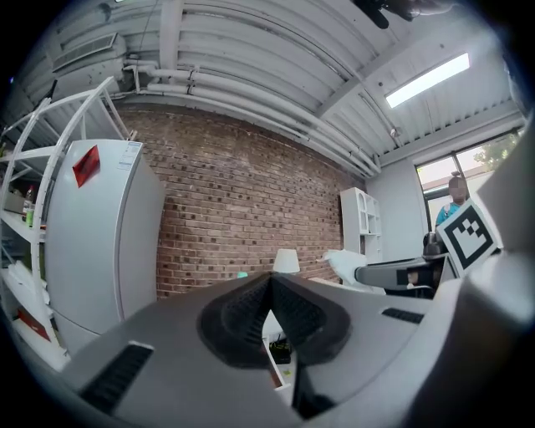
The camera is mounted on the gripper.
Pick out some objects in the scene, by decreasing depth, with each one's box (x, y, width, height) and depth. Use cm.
white shelf cabinet: [340, 188, 42, 75], 152.2 cm
white lamp: [273, 249, 27, 24], 89.6 cm

